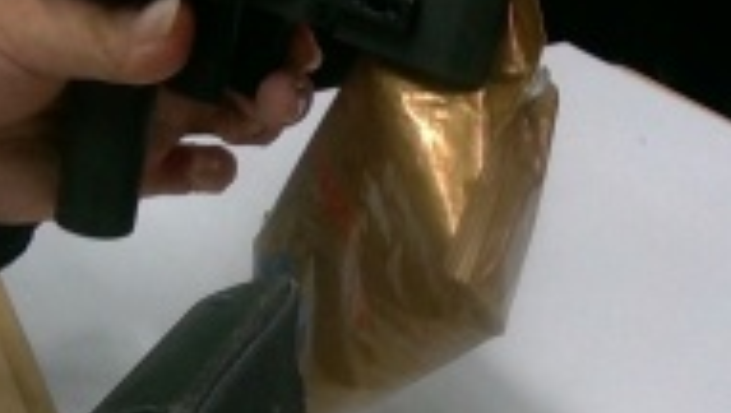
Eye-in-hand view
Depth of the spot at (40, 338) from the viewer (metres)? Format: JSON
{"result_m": 0.41}

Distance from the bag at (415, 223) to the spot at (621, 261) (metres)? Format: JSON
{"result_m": 0.29}

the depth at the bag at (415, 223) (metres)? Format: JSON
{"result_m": 0.20}

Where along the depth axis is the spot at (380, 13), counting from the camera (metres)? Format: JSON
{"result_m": 0.20}

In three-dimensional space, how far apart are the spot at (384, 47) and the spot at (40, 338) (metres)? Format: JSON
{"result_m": 0.28}

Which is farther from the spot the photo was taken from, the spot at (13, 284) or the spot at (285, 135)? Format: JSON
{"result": "spot at (285, 135)"}

